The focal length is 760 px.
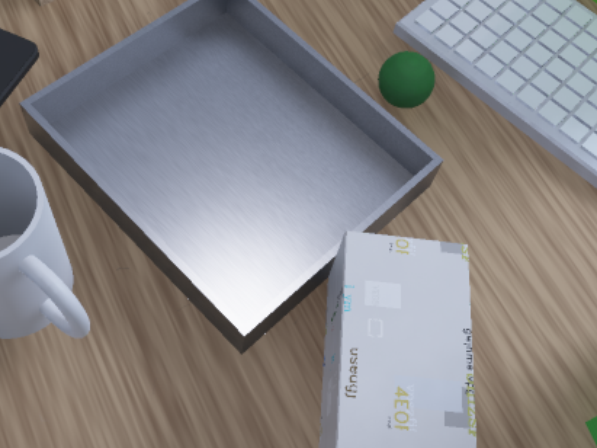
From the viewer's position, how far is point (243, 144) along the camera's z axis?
1.685 ft

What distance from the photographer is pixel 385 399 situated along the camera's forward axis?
377 millimetres

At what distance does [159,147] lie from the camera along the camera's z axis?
0.505 m

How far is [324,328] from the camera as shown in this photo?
0.462m

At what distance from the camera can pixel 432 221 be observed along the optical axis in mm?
506
